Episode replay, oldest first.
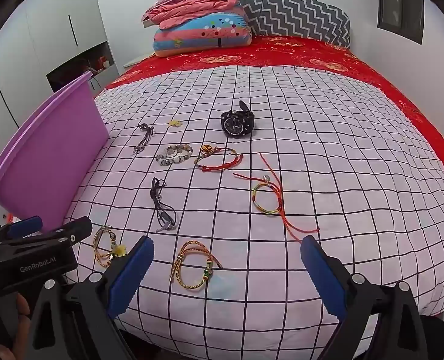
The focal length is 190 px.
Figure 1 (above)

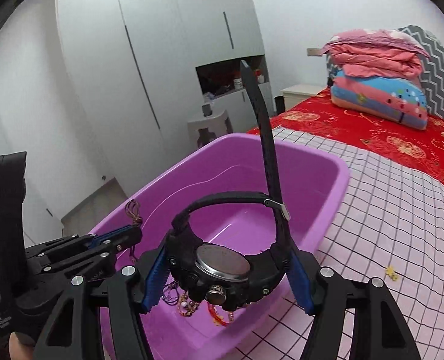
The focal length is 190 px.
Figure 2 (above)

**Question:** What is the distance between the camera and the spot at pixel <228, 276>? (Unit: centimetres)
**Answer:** Measured from the camera, the spot at pixel <228, 276> is 9 centimeters away.

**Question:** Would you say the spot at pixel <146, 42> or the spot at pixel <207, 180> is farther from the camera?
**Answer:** Measured from the camera, the farther of the spot at pixel <146, 42> and the spot at pixel <207, 180> is the spot at pixel <146, 42>.

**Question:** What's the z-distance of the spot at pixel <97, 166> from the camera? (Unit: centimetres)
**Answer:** Seen from the camera, the spot at pixel <97, 166> lies at a depth of 173 centimeters.

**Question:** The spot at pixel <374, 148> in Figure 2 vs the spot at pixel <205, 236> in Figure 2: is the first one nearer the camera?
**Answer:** No.

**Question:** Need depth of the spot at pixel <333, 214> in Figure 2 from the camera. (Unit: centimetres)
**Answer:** The range from the camera to the spot at pixel <333, 214> in Figure 2 is 16 centimeters.

